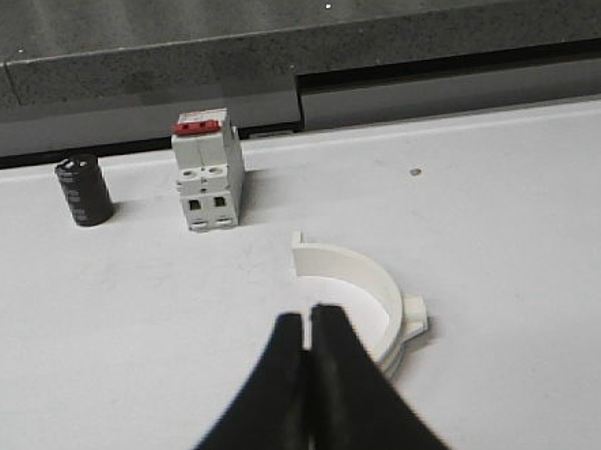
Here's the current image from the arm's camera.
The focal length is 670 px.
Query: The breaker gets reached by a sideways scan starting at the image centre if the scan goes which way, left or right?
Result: left
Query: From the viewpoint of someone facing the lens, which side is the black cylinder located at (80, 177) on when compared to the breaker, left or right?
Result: right
